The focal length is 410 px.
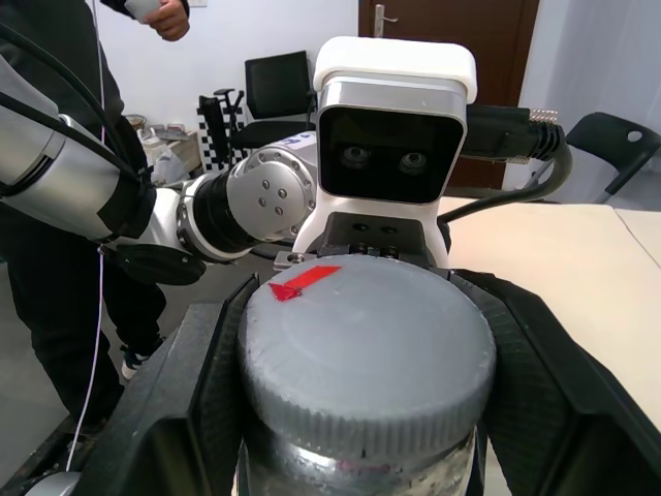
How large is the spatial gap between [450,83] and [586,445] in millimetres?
94

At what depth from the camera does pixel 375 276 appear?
0.279 ft

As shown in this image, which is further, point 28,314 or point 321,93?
point 28,314

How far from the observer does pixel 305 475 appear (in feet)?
0.218

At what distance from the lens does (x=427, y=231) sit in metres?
0.155

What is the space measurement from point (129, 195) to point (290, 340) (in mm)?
255

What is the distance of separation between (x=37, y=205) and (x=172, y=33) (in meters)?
0.691

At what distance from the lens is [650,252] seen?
0.507m

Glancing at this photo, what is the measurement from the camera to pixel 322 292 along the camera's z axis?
0.080m

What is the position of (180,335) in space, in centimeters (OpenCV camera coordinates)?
(-2.4, 1.6, 6.9)

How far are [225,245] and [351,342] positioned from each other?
24.1 cm

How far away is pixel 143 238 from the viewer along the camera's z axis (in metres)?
0.297

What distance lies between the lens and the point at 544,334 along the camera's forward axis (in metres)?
0.067

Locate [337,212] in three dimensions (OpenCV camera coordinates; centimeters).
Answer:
(0.6, -1.1, 15.4)

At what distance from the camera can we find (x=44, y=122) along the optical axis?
23.2 centimetres

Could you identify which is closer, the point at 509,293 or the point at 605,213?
the point at 509,293

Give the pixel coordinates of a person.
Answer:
[43,300]

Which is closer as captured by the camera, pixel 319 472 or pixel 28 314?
pixel 319 472
